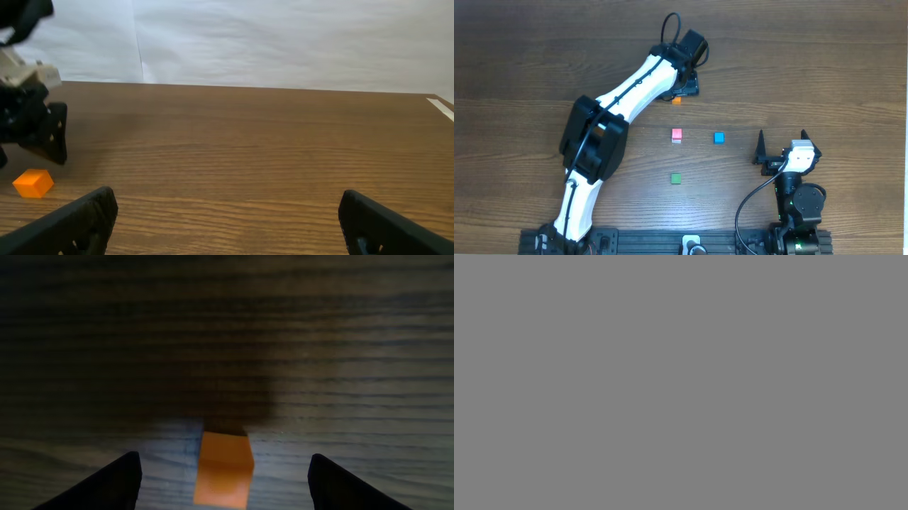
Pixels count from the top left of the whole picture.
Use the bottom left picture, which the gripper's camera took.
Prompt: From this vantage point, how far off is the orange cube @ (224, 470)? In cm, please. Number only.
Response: 10.4

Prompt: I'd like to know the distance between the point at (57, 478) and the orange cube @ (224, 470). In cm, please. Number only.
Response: 10.5

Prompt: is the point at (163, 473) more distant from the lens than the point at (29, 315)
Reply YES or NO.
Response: YES

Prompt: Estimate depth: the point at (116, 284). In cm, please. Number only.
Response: 10.9

